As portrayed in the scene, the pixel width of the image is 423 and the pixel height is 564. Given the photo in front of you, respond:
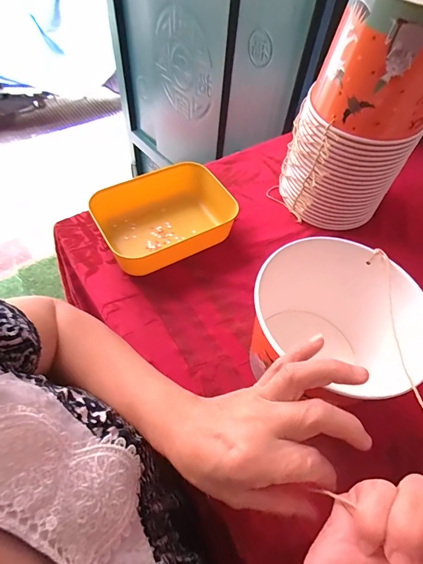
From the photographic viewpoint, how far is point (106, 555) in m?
0.21

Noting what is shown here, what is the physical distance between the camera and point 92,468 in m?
0.23

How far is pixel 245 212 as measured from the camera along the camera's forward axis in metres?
0.57

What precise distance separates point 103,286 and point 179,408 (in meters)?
0.24

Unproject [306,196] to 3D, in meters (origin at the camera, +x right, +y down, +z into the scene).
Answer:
(0.147, -0.133, 0.521)

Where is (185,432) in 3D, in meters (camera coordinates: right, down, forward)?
(-0.020, 0.115, 0.256)

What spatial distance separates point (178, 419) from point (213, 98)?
34.06 inches

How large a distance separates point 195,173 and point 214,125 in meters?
0.53

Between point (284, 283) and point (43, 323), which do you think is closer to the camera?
point (43, 323)

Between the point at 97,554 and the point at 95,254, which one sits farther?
the point at 95,254

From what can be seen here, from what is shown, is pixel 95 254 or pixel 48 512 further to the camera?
pixel 95 254

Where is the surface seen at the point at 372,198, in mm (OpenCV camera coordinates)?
(251, -131, 522)

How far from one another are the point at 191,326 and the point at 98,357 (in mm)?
139

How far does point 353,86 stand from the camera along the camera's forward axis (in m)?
0.39

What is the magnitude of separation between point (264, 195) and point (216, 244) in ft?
0.51

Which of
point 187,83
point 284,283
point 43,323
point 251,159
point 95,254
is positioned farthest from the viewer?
point 187,83

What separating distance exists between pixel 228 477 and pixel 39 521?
0.11 meters

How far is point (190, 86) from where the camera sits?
957 millimetres

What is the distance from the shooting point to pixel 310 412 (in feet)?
0.72

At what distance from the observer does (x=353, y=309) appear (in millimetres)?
394

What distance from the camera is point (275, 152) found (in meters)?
0.66

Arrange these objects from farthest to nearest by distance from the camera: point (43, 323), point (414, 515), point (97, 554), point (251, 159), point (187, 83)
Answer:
1. point (187, 83)
2. point (251, 159)
3. point (43, 323)
4. point (97, 554)
5. point (414, 515)

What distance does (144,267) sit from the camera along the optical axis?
1.465ft
